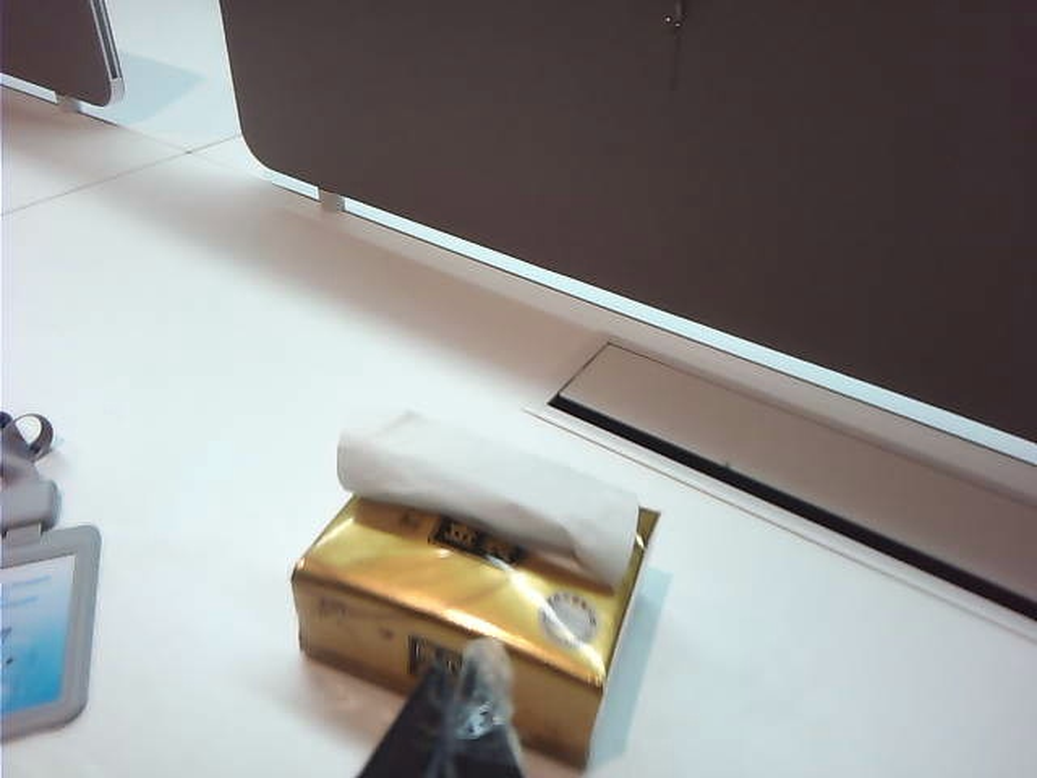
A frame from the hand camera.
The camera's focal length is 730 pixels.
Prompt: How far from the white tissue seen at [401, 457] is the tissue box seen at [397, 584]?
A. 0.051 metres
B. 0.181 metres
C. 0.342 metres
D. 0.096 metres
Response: A

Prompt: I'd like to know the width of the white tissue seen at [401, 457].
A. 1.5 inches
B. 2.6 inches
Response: A

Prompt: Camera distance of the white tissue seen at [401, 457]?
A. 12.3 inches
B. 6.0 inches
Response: A

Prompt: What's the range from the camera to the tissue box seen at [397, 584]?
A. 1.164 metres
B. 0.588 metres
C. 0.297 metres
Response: C

